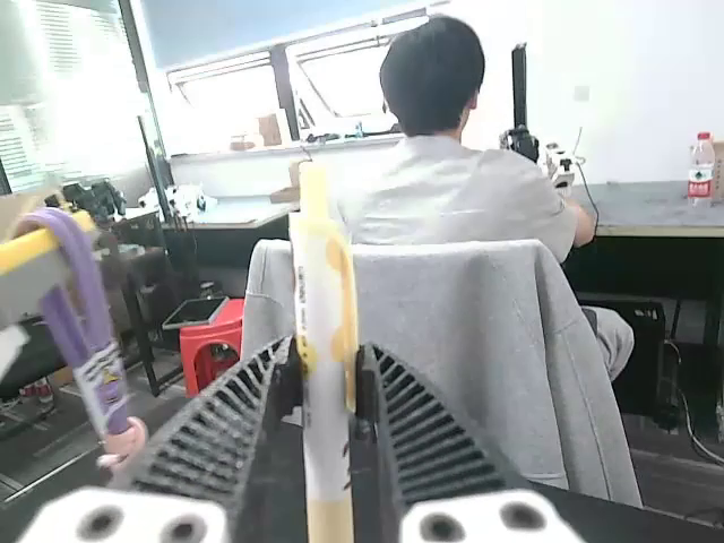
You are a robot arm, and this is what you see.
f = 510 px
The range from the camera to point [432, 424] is 103mm.
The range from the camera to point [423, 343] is 757mm.
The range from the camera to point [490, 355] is 716mm.
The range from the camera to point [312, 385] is 132mm.
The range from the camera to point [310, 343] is 131mm.
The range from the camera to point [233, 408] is 106mm.
